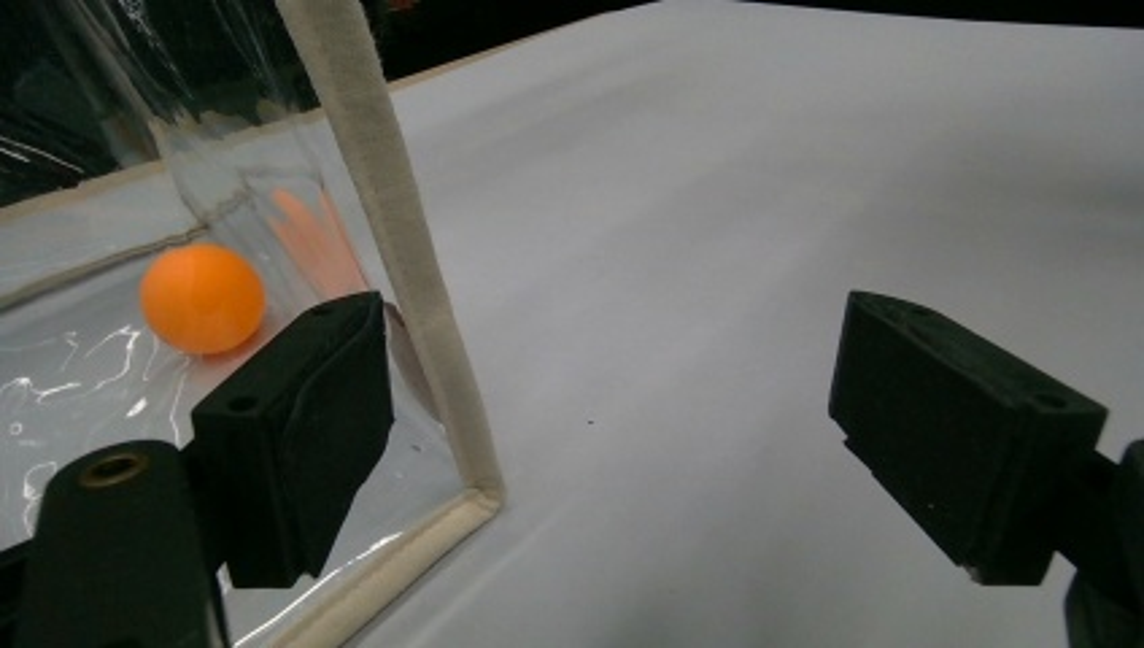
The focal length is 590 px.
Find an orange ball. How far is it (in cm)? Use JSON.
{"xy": [201, 287], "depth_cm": 20.1}
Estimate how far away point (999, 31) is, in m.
0.477
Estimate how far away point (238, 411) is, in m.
0.068
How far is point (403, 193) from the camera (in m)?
0.111
